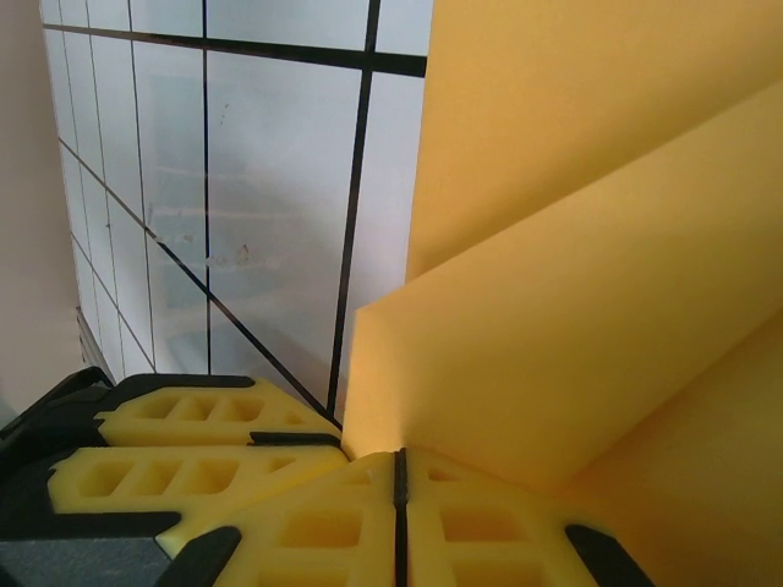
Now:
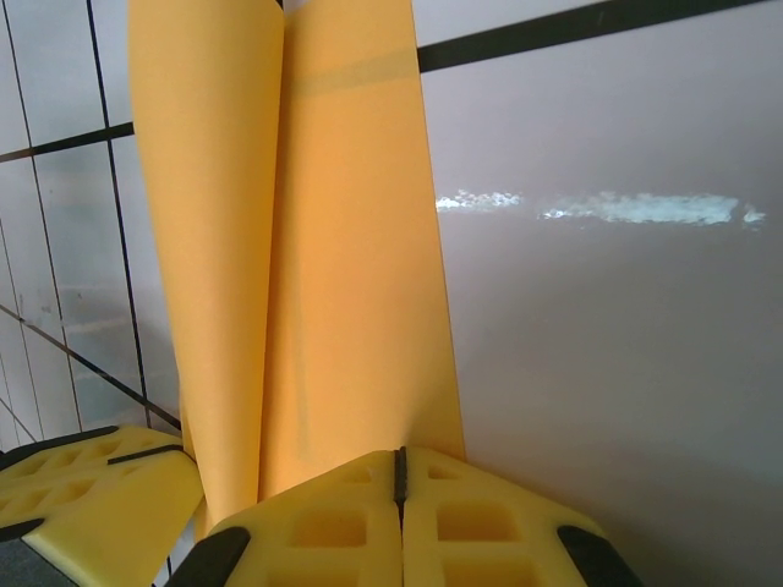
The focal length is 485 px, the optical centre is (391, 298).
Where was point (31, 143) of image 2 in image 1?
[206, 33]
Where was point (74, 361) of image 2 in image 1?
[215, 308]
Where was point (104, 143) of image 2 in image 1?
[355, 72]
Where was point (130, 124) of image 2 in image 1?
[424, 57]
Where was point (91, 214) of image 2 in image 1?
[294, 159]
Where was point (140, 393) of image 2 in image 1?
[322, 400]
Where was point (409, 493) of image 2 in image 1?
on the gripper
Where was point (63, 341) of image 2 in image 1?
[204, 281]
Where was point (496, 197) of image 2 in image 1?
out of view
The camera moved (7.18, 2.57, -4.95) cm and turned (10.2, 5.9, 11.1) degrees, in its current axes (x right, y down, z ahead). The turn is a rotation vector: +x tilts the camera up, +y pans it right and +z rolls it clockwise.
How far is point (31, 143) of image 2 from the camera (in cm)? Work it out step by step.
Match in image 1: (206, 33)
Lens distortion: small
With the camera's turn undone = (206, 33) rotated by (-10.2, -5.9, -11.1) degrees = (123, 169)
Shift in x = 123 - 31 = 92 px
Pixels from centre = 123 - 391 = -268 px
Depth = (focal length * move right - pixels from centre * move ahead) / shift = (485 * 7.18 - (-268) * (-4.95)) / 92 = (3482.3 - 1326.6) / 92 = 2155.7 / 92 = 23.4 cm
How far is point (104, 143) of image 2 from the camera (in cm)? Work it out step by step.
Match in image 1: (355, 72)
Lens distortion: small
With the camera's turn undone = (355, 72) rotated by (-10.2, -5.9, -11.1) degrees = (275, 182)
Shift in x = 275 - 104 = 171 px
Pixels from centre = 275 - 391 = -116 px
Depth = (focal length * move right - pixels from centre * move ahead) / shift = (485 * 7.18 - (-116) * (-4.95)) / 171 = (3482.3 - 574.2) / 171 = 2908.1 / 171 = 17.0 cm
